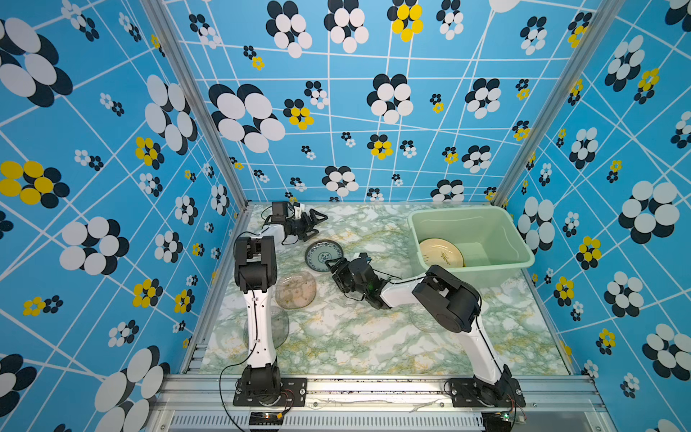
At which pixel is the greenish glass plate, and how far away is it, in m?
(279, 324), 0.879 m
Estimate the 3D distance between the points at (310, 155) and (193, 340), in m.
0.79
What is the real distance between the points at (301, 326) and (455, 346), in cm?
49.7
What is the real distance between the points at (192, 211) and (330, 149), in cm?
54.8
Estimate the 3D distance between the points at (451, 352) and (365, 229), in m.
0.55
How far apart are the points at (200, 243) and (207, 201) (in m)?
0.16
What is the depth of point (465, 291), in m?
0.58
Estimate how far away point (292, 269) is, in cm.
101.8
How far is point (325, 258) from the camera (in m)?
1.04
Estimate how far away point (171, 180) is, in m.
0.80
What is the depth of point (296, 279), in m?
0.98
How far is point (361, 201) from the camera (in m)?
1.27
